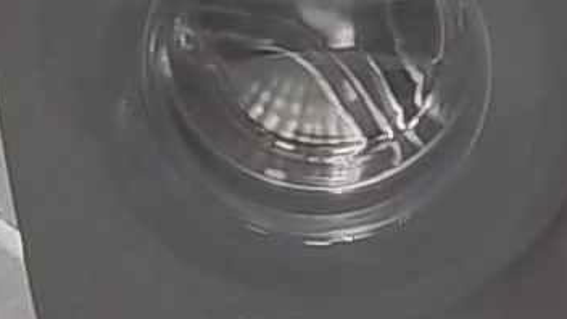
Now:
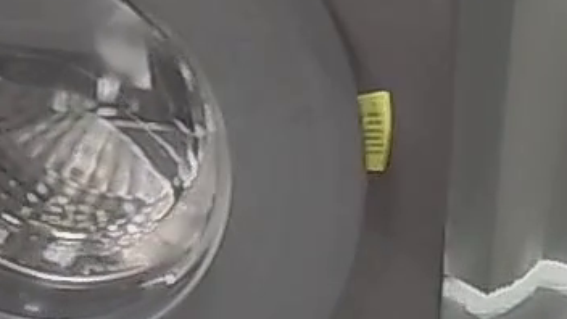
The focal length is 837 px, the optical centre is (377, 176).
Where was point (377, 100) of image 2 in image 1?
out of view
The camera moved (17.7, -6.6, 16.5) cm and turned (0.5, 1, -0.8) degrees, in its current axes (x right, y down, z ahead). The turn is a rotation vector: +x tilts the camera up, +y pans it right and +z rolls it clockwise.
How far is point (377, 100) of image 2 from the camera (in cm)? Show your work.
Same point in image 1: out of view, so can't triangulate
Estimated depth ~ 53.8 cm
